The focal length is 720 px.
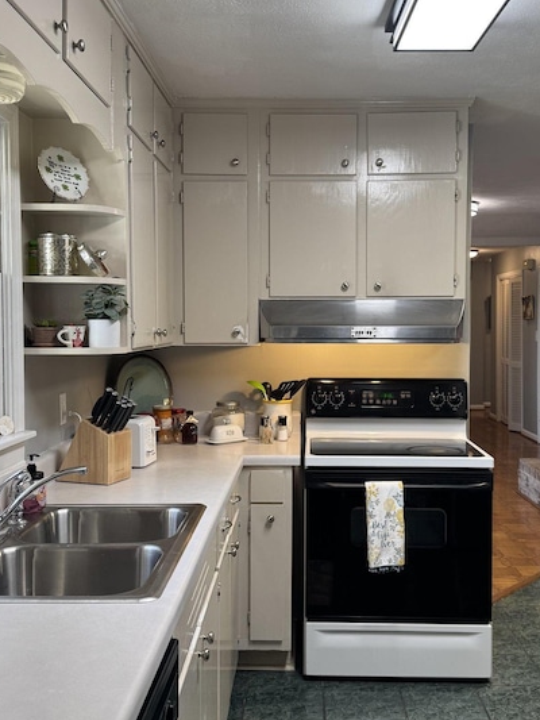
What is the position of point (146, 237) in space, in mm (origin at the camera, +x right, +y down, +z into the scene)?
(-471, -472, 2800)

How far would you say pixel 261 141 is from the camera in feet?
10.9

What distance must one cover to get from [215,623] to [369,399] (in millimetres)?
1496

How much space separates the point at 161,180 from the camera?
10.1 feet

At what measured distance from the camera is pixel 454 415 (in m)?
3.33

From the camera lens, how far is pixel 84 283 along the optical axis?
2343 millimetres

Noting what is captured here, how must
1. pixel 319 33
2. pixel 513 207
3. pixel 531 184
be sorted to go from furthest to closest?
pixel 513 207
pixel 531 184
pixel 319 33

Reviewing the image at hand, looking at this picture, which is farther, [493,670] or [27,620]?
[493,670]

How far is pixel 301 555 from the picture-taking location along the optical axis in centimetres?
309

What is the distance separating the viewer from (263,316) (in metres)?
3.36

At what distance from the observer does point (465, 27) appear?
2222 millimetres

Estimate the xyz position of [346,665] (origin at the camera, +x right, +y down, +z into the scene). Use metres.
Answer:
(0.31, 1.23, 2.93)

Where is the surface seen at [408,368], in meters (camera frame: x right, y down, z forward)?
(0.70, 0.04, 3.61)

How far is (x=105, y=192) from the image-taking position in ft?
8.17

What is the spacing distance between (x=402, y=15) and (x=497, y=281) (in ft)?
26.9

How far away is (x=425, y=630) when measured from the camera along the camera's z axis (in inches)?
114

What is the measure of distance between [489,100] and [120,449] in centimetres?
220

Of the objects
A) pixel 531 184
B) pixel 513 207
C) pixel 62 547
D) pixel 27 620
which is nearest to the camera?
pixel 27 620

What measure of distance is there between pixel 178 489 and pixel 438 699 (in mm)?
1354

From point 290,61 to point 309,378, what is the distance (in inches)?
57.2

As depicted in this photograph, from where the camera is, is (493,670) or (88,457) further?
(493,670)

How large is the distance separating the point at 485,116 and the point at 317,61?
109 centimetres

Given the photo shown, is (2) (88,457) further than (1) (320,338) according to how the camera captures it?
No
